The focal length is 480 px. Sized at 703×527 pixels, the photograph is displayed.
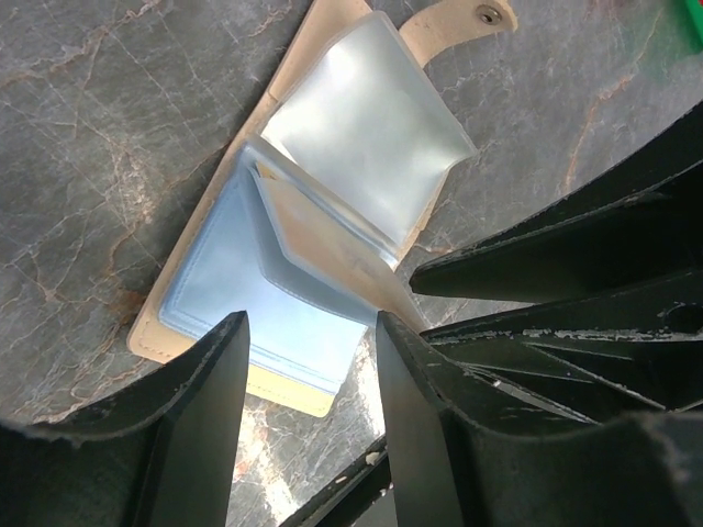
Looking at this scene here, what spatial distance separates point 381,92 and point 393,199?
0.046 meters

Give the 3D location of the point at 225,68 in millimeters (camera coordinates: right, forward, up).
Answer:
(-44, 162, 68)

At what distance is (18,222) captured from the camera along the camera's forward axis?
0.426 feet

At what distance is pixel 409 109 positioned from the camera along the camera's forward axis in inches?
7.96

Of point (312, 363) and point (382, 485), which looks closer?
point (312, 363)

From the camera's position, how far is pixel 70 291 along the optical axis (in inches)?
5.61

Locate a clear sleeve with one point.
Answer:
[366,132]

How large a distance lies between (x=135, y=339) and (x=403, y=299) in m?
0.097

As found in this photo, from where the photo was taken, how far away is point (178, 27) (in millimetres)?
149

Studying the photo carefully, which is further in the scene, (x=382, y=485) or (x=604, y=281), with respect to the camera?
(x=382, y=485)

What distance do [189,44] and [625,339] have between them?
0.162 meters

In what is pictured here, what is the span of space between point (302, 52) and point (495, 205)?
15.4 centimetres

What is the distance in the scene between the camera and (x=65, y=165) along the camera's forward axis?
5.32 inches

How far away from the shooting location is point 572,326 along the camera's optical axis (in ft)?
0.477

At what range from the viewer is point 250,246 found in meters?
0.177

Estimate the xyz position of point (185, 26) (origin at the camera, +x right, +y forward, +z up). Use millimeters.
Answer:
(-54, 150, 77)

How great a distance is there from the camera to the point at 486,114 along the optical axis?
262 mm

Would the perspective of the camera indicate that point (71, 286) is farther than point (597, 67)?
No
